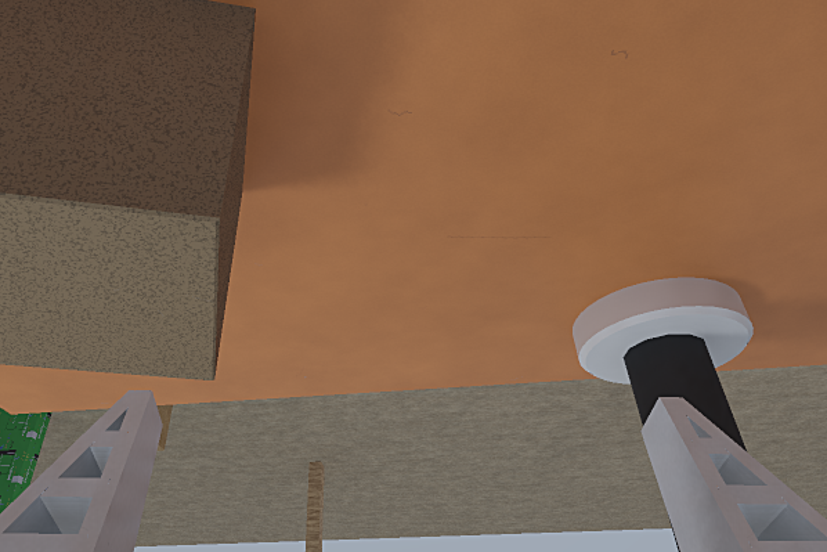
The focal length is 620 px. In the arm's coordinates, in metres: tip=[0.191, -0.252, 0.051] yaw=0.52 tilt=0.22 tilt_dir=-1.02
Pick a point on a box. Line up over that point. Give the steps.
Box: at (0, 162)
Going straight down, the gripper lands at: (384, 10)
Offset right in the picture ≈ -0.090 m
Offset up in the picture ≈ 0.009 m (as if seen from straight overhead; perspective puts the point's pixel below the landing spot)
Picture right, in the arm's axes = (cos(yaw), sin(yaw)) = (cos(0.52), sin(0.52)) = (0.868, 0.497)
Picture up, in the arm's axes = (-sin(yaw), cos(yaw)) = (-0.497, 0.868)
Move = offset right × picture right + offset up × picture up = -0.090 × (0.868, 0.497) + 0.009 × (-0.497, 0.868) = (-0.083, -0.037) m
Goal = tip + move = (0.191, -0.252) + (-0.083, -0.037) = (0.108, -0.289) m
Distance to move = √((-0.083)² + (-0.037)²) = 0.091 m
Already lined up (within 0.02 m)? 0.091 ≥ 0.02, so no
